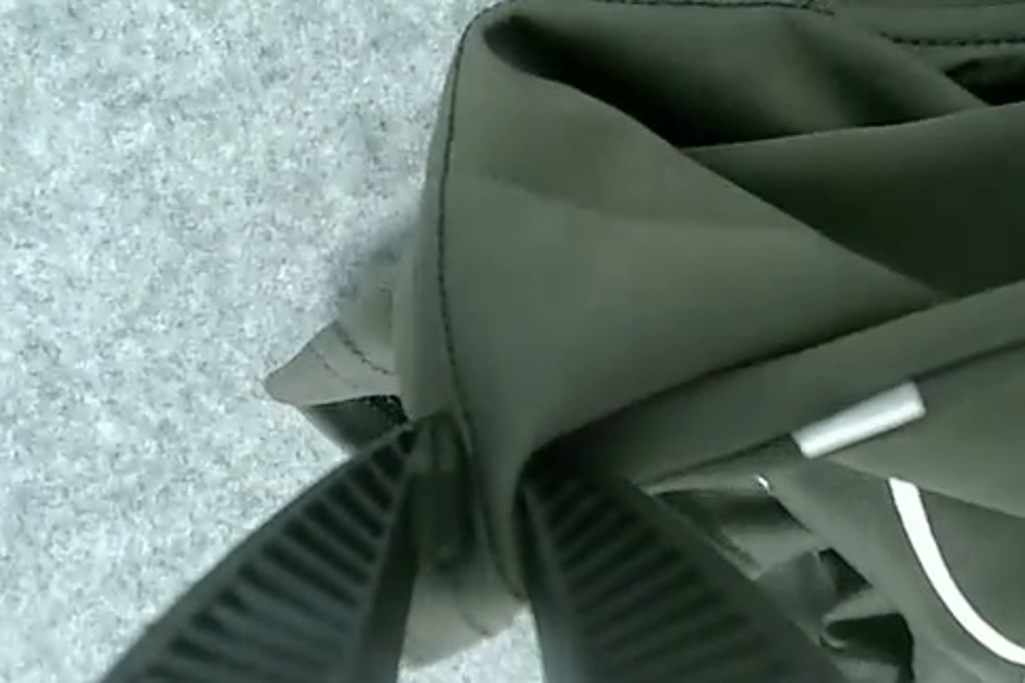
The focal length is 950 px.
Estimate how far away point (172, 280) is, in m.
0.223
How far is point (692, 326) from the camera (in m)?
0.125
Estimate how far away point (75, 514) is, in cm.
24.2
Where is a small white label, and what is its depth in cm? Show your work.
Position in the image: (899, 407)
Edges: (799, 446), (921, 397)
Size in pixels = √((921 - 799)² + (446 - 397)²) = 131 px
True size ≈ 1.6 cm
Depth = focal length · true size / size in pixels = 950 · 1.6 / 131 = 11.6 cm
